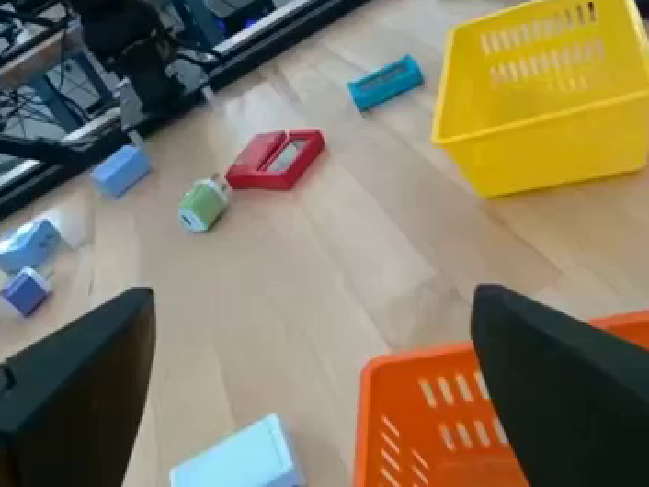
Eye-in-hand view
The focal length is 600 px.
Q1. Which would a lidar pulse from the camera bounce back from later: the digital display at <289, 153> or the pale blue block at <243, 471>?
A1. the digital display

Q2. Flicking between left and right images of a stereo camera here, which would appear to jump less: the pale blue block at <243, 471> or the digital display at <289, 153>?
A2. the digital display

